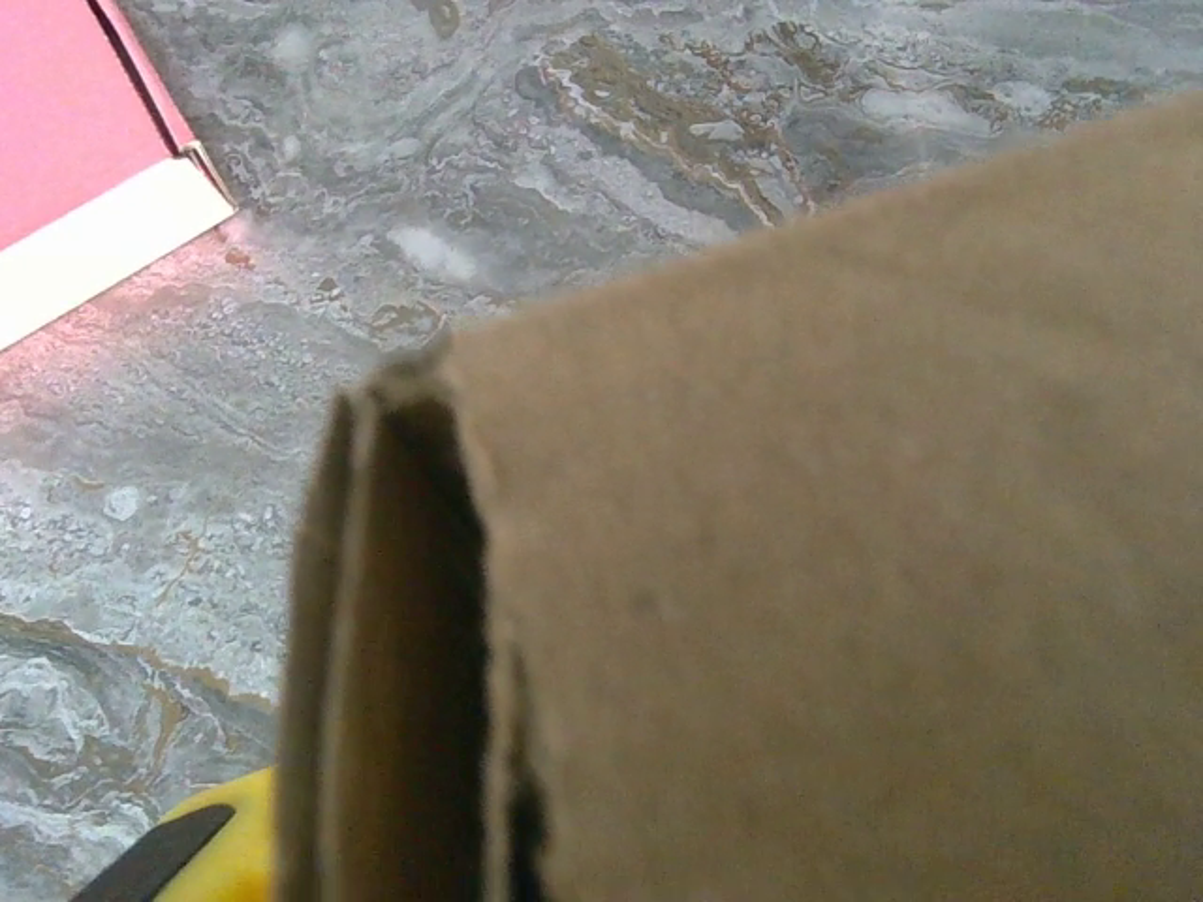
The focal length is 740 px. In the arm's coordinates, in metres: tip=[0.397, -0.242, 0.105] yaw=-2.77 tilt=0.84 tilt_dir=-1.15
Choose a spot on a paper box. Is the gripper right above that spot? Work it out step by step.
Paper box: pixel (109, 183)
Going straight down, the gripper lands at: (643, 743)
Offset right in the image: about -0.151 m
Offset up in the image: about 0.149 m
Image right, in the arm's axes = (cos(yaw), sin(yaw)) = (cos(-2.77), sin(-2.77)) = (-0.932, -0.363)
Image up, in the arm's axes = (-sin(yaw), cos(yaw)) = (0.363, -0.932)
Move = offset right * image right + offset up * image up = -0.151 * (-0.932, -0.363) + 0.149 * (0.363, -0.932) = (0.195, -0.084) m
Goal = tip + move = (0.397, -0.242) + (0.195, -0.084) = (0.592, -0.326) m
Length of the move = sqrt(0.195^2 + (-0.084)^2) = 0.212 m
Lined up (within 0.02 m)? 0.212 >= 0.02, so no
